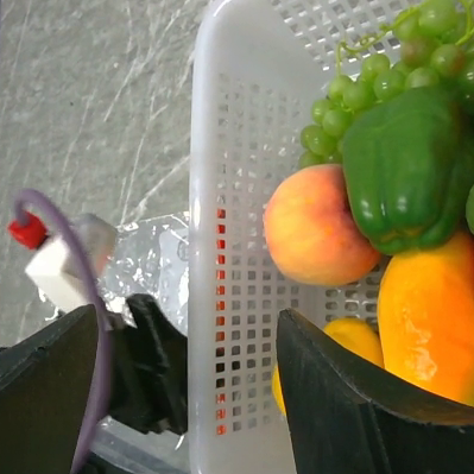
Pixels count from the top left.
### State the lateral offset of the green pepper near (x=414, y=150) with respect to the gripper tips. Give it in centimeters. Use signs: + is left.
-11.3

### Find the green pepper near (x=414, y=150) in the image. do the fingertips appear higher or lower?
lower

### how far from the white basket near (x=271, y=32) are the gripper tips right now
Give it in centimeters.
24.7

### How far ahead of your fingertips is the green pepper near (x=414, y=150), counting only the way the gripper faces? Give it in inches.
4.5

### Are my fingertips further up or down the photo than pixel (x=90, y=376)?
up

